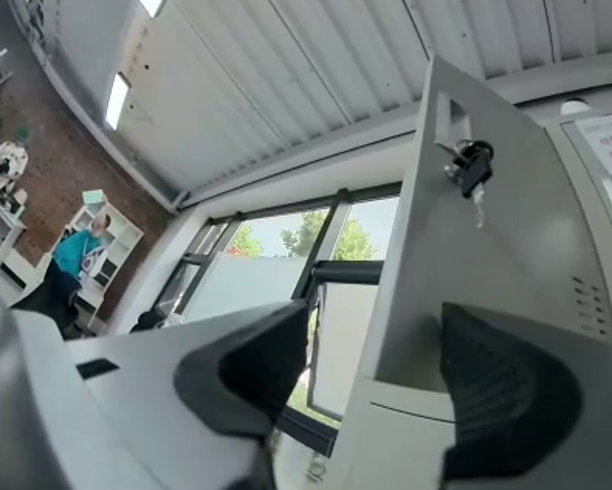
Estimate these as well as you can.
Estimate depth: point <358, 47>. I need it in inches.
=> I'd say 41.6 inches.
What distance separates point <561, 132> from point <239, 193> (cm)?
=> Around 270.3 centimeters.
